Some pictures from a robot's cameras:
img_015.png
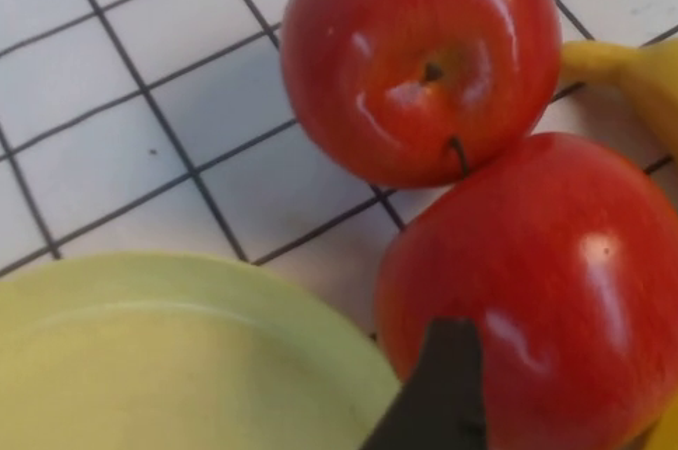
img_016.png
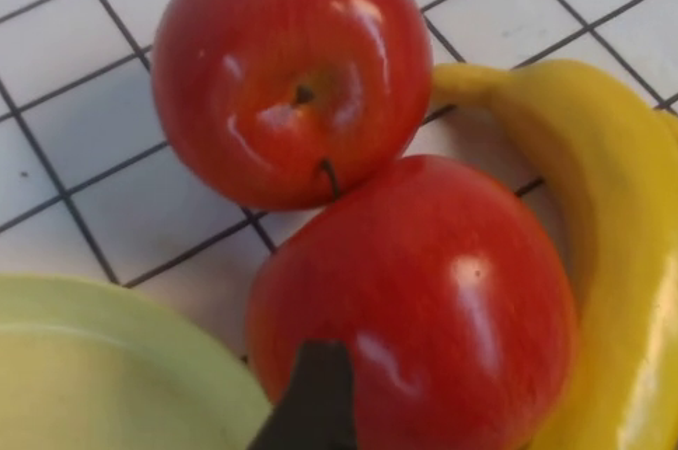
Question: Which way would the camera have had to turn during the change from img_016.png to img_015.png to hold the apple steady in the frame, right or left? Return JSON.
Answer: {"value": "right"}

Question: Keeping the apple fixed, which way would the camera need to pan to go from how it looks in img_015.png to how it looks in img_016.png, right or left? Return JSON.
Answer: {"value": "right"}

